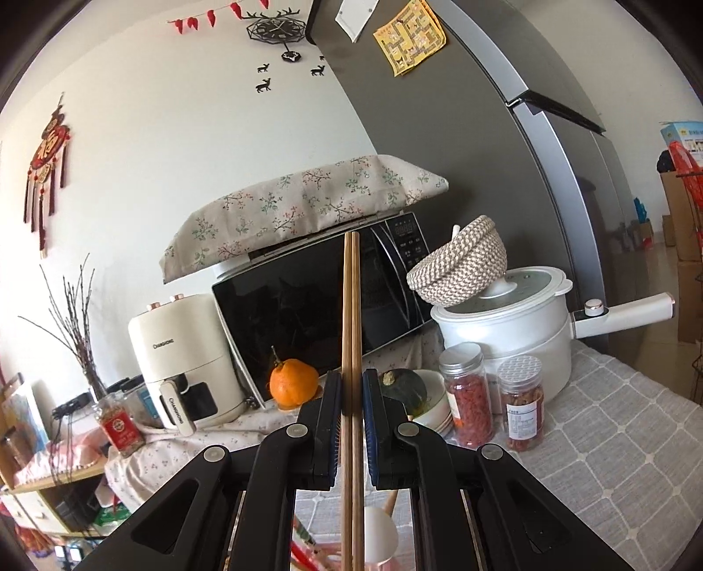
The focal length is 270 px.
Which is more close to camera, the white pot located at (505, 325) or the microwave located at (317, 299)?
The white pot
closest to cam between the spot at (175, 455) and the spot at (306, 164)?
The spot at (175, 455)
Compute the norm of the vector from the spot at (175, 455) to the microwave located at (317, 299). (in centimetres) A rough figure will do.
46 centimeters
